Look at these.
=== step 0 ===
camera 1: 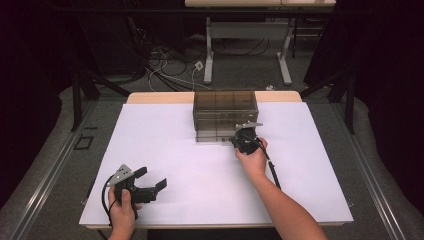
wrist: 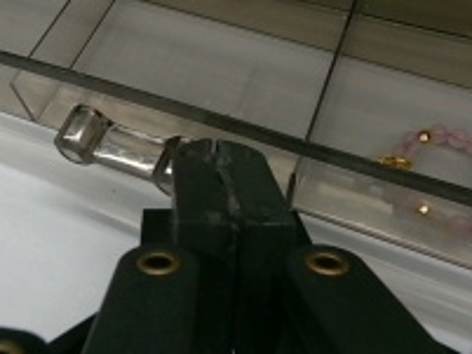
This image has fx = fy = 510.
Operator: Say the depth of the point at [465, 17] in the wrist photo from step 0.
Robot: 15.2 cm.
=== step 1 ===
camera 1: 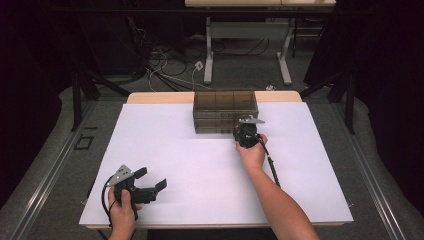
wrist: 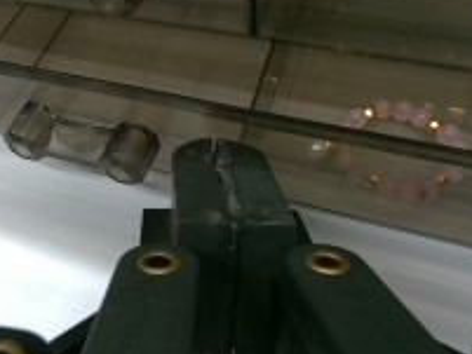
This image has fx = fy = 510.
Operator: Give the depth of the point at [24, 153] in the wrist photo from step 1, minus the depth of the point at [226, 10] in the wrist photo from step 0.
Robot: -3.1 cm.
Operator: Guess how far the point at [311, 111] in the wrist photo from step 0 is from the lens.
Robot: 14.0 cm.
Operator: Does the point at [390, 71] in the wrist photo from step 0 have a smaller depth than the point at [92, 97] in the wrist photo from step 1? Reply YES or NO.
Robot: NO.
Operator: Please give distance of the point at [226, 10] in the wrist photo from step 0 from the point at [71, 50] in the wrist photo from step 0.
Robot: 4.9 cm.
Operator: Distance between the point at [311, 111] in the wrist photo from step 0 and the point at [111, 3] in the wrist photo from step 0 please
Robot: 7.4 cm.
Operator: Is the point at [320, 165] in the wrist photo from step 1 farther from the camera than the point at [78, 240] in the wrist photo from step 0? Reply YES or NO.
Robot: NO.
